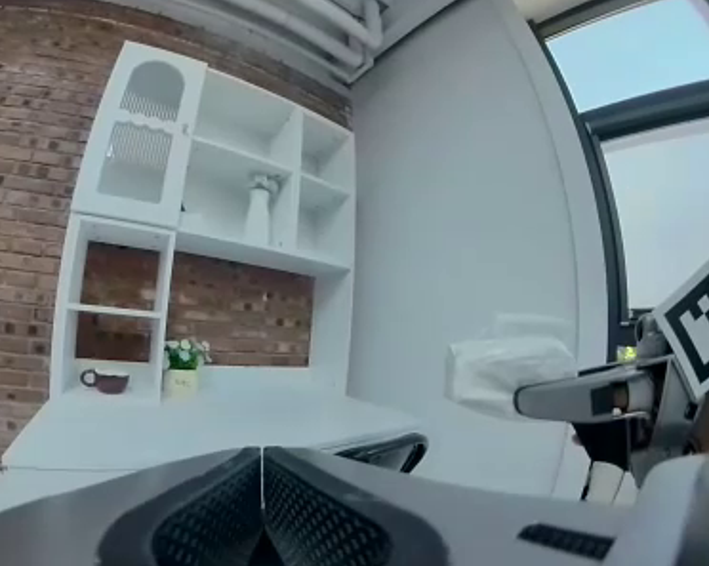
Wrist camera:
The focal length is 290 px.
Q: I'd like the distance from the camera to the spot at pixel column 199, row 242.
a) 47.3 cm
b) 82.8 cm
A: b
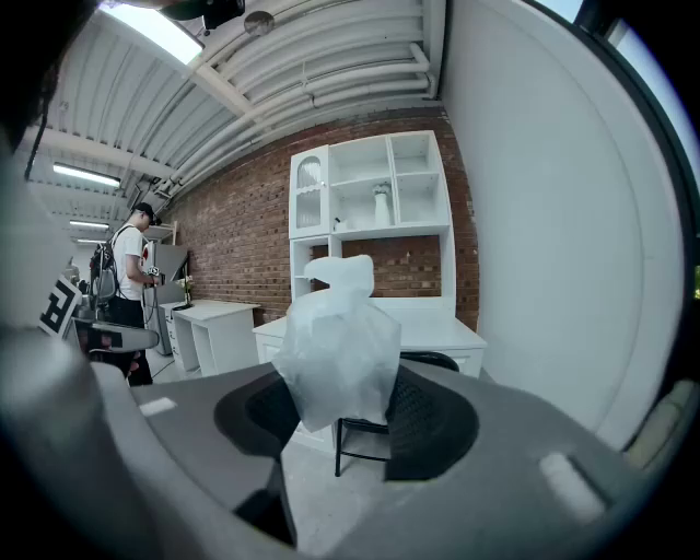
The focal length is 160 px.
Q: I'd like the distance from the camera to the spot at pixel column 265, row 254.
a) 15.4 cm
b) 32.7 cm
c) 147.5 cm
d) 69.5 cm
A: c
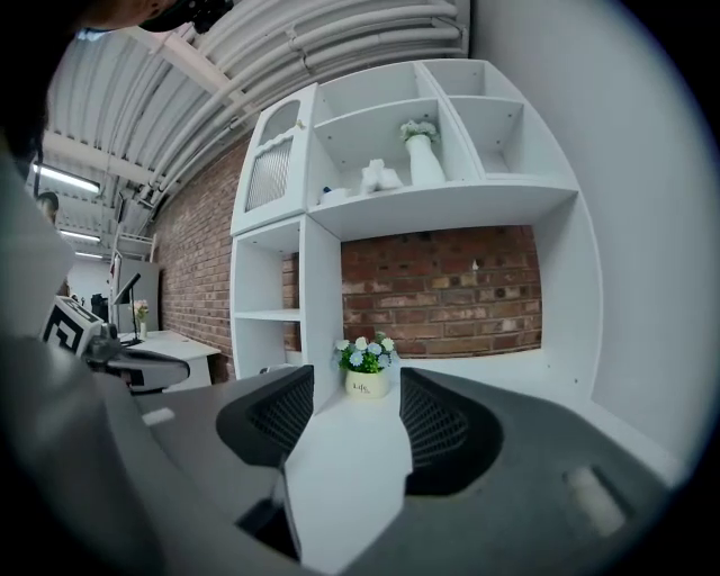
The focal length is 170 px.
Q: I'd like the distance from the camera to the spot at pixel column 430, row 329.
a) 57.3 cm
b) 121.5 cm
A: a
